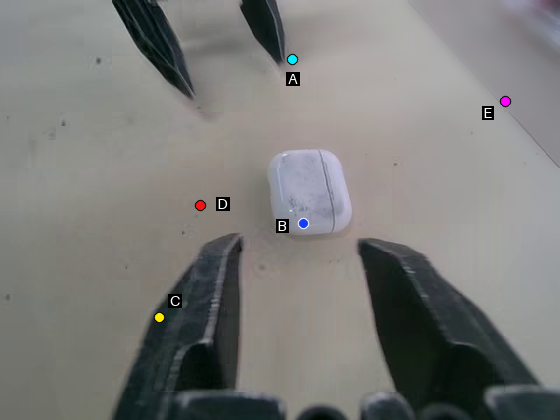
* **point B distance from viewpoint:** 18.8 centimetres.
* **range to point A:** 24.9 centimetres.
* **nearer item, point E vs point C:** Point C.
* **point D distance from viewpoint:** 18.9 centimetres.
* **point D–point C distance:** 13.0 centimetres.
